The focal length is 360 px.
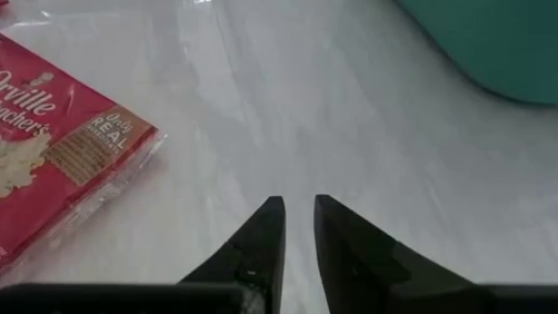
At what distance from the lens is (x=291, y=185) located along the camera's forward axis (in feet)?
0.570

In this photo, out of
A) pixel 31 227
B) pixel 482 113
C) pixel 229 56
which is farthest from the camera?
pixel 229 56

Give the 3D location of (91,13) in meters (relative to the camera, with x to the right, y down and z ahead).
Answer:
(-0.149, -0.114, 0.275)

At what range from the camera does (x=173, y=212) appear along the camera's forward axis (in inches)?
6.39

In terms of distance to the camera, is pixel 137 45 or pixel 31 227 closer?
pixel 31 227

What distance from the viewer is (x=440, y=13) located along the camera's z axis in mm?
219

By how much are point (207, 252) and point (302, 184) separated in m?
0.055

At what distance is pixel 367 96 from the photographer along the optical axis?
21.8 centimetres

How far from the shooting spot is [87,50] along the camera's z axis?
0.797 ft

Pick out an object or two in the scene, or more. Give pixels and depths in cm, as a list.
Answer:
- bag [6,169]: 15.8 cm

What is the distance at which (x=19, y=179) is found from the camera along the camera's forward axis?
15.5 centimetres

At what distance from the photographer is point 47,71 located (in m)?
0.202

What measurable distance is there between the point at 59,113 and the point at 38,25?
0.441ft

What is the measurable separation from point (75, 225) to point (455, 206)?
0.171m

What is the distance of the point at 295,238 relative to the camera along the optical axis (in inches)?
6.11

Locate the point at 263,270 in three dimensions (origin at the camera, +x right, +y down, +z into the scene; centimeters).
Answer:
(-0.3, 2.0, 6.3)

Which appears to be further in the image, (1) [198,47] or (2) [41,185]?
(1) [198,47]

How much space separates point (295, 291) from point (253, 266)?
8.4 centimetres
